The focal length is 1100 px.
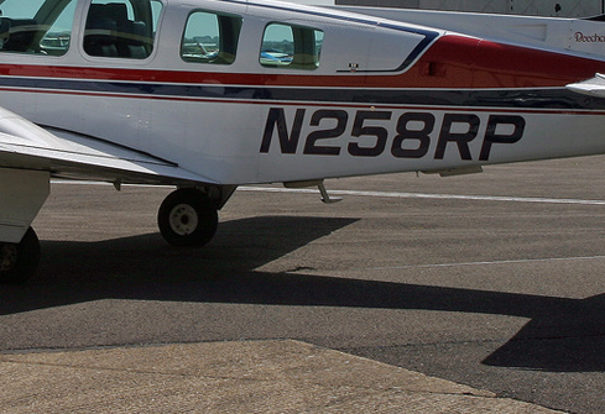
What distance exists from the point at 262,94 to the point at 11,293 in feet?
10.5

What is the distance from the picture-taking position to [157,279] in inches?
435

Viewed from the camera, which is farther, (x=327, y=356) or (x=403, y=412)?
(x=327, y=356)

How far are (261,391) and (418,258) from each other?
527 cm

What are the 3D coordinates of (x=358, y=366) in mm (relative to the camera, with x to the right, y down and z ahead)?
(374, 1084, 7699)

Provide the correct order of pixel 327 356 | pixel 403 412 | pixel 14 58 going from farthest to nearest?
pixel 14 58
pixel 327 356
pixel 403 412

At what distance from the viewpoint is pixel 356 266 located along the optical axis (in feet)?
38.8

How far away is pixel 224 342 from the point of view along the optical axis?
8.35 metres

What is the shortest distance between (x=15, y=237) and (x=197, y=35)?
2.80 metres

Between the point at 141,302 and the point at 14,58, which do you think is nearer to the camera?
the point at 141,302

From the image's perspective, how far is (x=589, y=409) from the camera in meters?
6.79

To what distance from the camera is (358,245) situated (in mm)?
13149

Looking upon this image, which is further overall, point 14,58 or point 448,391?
point 14,58

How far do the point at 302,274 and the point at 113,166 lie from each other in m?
2.27

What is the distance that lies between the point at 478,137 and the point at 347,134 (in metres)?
1.30

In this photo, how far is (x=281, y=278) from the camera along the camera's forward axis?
11.2 metres

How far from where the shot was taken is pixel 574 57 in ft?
35.4

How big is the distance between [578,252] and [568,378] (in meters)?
5.26

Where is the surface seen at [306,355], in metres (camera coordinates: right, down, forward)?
(0.02, 1.05, 8.01)

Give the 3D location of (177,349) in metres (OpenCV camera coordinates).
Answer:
(-0.92, 1.04, 8.15)

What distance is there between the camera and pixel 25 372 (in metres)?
7.47

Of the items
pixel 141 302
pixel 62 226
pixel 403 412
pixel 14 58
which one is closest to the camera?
pixel 403 412

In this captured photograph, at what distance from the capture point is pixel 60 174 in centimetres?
1087
